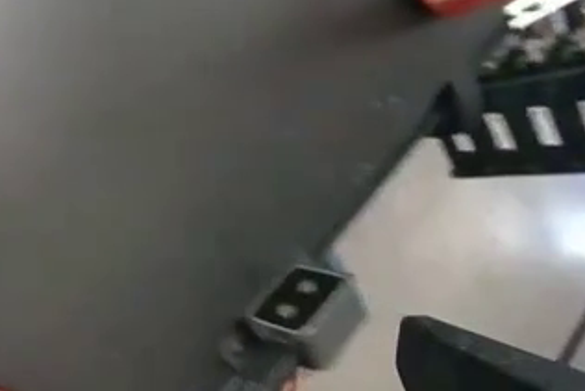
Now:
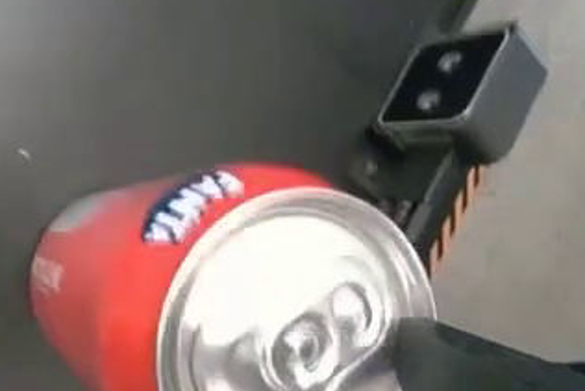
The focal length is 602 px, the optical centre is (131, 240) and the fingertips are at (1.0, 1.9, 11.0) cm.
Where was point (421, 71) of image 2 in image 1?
[286, 287]
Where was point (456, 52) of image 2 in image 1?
[313, 281]
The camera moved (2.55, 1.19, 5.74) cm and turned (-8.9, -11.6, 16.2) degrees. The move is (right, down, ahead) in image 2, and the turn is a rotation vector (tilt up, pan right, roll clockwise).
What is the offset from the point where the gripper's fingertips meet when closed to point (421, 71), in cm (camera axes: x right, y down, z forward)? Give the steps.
In image 1: (286, 287)
Lens distortion: small
Corrected for the turn = (286, 287) rotated by (8.9, 11.6, -16.2) degrees = (419, 127)
Parallax in y = 127 - 71 = 56 px
Pixels from centre = 127 - 240 = -113 px
Depth = (focal length * move down - pixels from centre * move ahead) / parallax = (602 * 1.19 - (-113) * 5.74) / 56 = (716.38 - (-648.62)) / 56 = 1365 / 56 = 24.4 cm
Right of the camera = (x - centre x) * depth / focal length = (421 - 131) * 24.4 / 602 = 11.8 cm
Down from the camera = (y - centre y) * depth / focal length = (71 - 240) * 24.4 / 602 = -6.8 cm
From the fingertips = (right, down, depth) - fingertips = (11.8, -6.8, 24.4) - (1.0, 1.9, 11.0) = (10.8, -8.7, 13.4) cm
If I closed now, would that point be between the fingertips? no
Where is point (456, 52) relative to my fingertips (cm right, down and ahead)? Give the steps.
In image 1: (313, 281)
Lens distortion: small
Corrected for the turn = (313, 281) rotated by (8.9, 11.6, -16.2) degrees = (449, 112)
Parallax in y = 112 - 52 = 60 px
Pixels from centre = 112 - 240 = -128 px
Depth = (focal length * move down - pixels from centre * move ahead) / parallax = (602 * 1.19 - (-128) * 5.74) / 60 = (716.38 - (-734.72)) / 60 = 1451.1 / 60 = 24.2 cm
Right of the camera = (x - centre x) * depth / focal length = (456 - 131) * 24.2 / 602 = 13.1 cm
Down from the camera = (y - centre y) * depth / focal length = (52 - 240) * 24.2 / 602 = -7.6 cm
From the fingertips = (right, down, depth) - fingertips = (13.1, -7.6, 24.2) - (1.0, 1.9, 11.0) = (12.1, -9.5, 13.2) cm
If I closed now, would that point be between the fingertips? no
